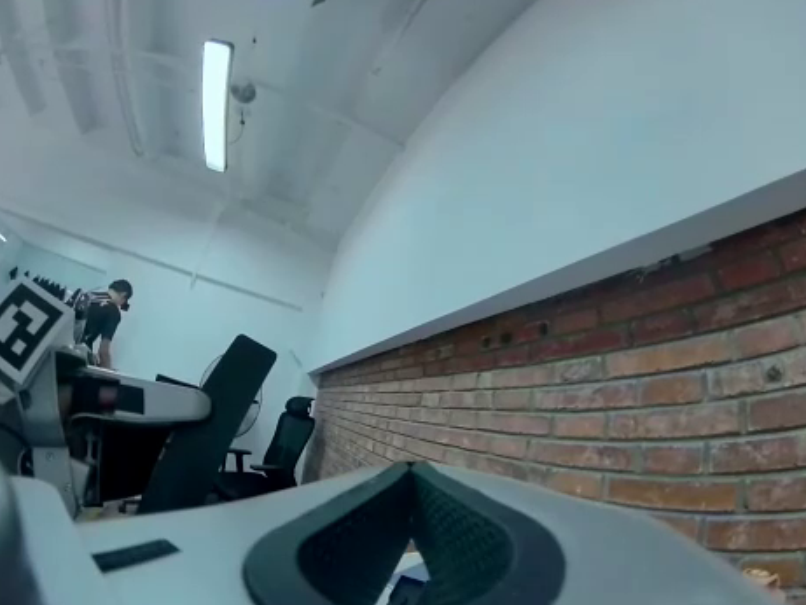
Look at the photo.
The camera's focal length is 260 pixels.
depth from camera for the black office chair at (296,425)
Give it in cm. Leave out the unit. 195.7
